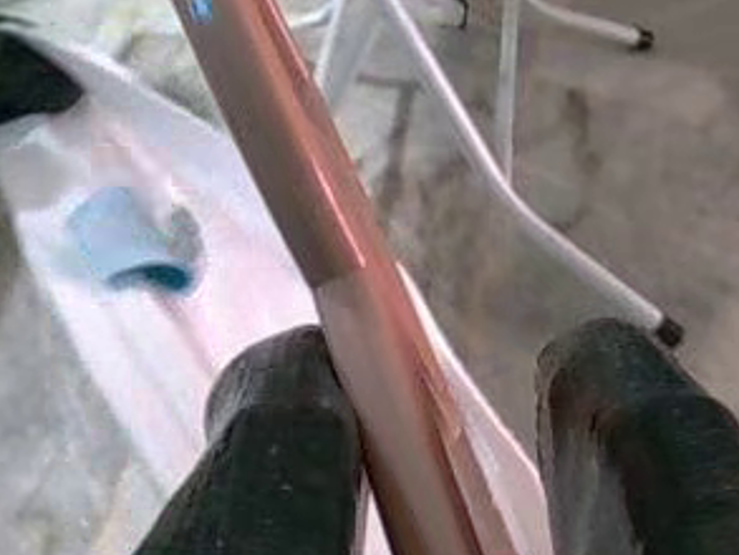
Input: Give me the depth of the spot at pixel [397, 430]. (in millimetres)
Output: 82 millimetres
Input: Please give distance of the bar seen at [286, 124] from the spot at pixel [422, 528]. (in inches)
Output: 1.5 inches
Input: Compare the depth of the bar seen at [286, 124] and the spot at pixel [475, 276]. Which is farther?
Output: The spot at pixel [475, 276]
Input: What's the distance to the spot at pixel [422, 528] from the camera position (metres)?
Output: 0.079 metres
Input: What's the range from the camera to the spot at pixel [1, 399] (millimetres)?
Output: 1123 millimetres
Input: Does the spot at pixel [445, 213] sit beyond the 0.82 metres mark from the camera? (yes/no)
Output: Yes
